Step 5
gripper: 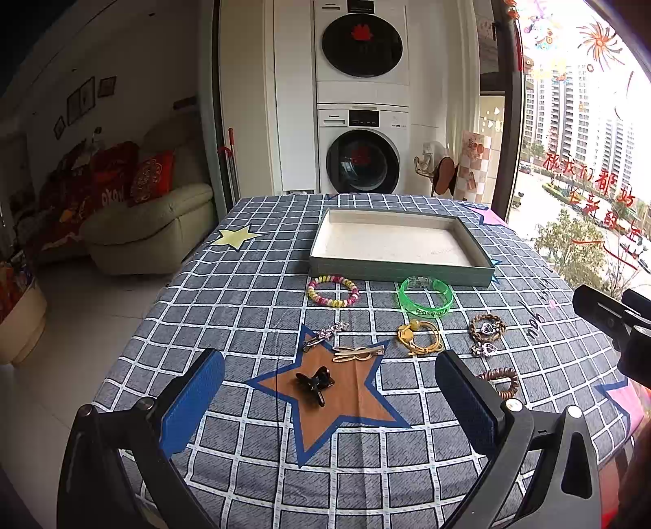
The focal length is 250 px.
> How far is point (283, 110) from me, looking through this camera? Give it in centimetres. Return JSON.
{"result_cm": 134.2}
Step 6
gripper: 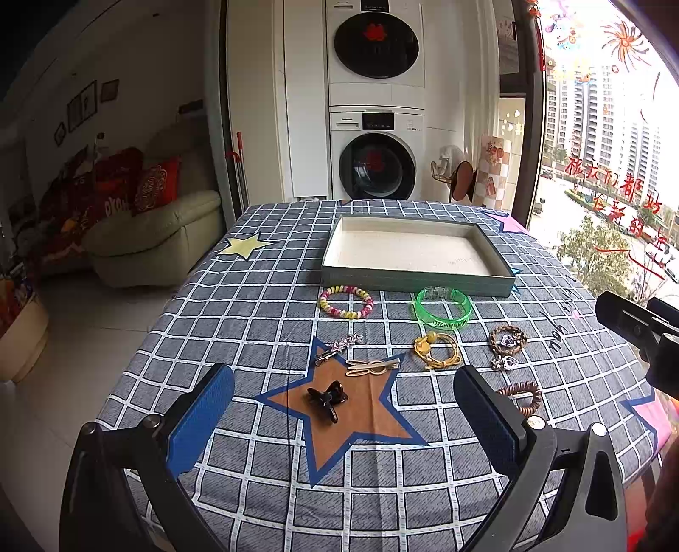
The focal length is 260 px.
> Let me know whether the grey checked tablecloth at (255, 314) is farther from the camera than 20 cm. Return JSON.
{"result": true}
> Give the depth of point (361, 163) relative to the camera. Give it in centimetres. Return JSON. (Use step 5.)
{"result_cm": 144.6}
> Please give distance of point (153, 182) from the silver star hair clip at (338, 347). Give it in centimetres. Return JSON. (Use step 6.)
{"result_cm": 178.7}
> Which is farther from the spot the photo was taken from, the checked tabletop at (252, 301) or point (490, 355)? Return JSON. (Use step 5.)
{"result": "checked tabletop at (252, 301)"}
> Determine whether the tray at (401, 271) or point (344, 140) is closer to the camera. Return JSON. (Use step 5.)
{"result": "tray at (401, 271)"}
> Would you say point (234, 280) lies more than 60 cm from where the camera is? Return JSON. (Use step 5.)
{"result": false}
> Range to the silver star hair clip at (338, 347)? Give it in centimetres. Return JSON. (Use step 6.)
{"result_cm": 28.2}
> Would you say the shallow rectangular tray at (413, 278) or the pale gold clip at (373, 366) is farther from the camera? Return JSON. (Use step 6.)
{"result": "shallow rectangular tray"}
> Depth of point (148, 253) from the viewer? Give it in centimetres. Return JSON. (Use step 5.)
{"result_cm": 109.7}
